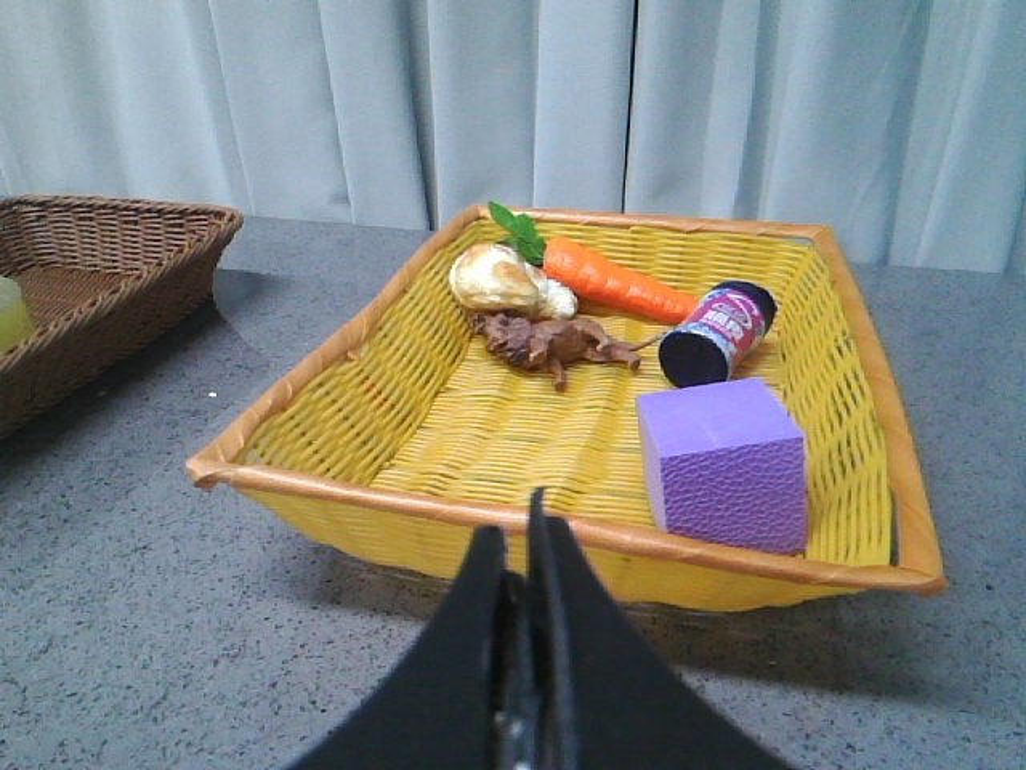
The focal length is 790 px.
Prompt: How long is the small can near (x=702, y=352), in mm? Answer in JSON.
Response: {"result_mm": 88}

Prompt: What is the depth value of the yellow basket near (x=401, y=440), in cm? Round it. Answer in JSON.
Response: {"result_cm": 45}

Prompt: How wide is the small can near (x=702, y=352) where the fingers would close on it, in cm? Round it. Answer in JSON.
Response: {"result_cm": 4}

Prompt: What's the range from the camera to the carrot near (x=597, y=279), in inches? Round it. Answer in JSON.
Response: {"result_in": 23}

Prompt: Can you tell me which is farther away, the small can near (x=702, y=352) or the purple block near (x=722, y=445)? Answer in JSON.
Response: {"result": "small can"}

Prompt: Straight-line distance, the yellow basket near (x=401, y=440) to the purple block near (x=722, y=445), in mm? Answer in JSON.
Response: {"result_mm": 194}

